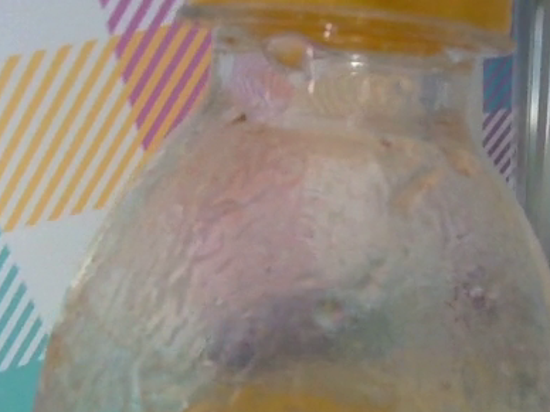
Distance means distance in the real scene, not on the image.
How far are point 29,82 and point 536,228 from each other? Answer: Around 33.1 centimetres.
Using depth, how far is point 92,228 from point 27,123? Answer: Around 6.6 centimetres.
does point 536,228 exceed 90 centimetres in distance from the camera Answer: Nope.
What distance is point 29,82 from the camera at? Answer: Around 29.2 centimetres.
